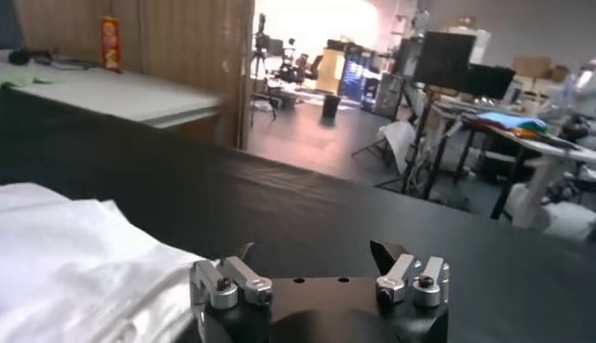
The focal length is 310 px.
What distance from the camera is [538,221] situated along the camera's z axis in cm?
223.9

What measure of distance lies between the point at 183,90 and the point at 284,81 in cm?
518.9

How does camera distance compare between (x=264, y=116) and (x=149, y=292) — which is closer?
(x=149, y=292)

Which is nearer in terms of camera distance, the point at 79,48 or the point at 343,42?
the point at 79,48

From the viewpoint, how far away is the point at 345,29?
592.2 cm

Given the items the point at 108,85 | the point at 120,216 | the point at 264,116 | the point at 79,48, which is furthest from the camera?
the point at 264,116

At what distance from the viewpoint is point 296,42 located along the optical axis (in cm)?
599.9

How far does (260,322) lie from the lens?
5.50 inches

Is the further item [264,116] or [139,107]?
[264,116]

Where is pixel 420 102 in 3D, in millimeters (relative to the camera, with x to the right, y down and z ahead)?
(1400, -859, 3548)

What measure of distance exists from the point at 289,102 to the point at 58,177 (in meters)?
5.293

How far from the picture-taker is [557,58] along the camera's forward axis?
553.9cm

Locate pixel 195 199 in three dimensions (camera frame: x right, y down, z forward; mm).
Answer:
(-146, 33, 426)

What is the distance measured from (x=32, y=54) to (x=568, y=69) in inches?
295.82

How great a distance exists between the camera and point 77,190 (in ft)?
1.304

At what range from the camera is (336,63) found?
20.034 feet

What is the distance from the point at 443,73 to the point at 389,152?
1.646 metres

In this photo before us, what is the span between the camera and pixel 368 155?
141.00 inches

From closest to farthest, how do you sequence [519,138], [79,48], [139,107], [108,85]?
[139,107] < [108,85] < [519,138] < [79,48]

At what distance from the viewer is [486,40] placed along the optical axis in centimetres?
564.5

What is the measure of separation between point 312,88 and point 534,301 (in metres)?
6.229

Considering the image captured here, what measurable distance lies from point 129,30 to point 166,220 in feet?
4.653

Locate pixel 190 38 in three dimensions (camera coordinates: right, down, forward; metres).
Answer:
(-0.495, -0.621, 1.379)
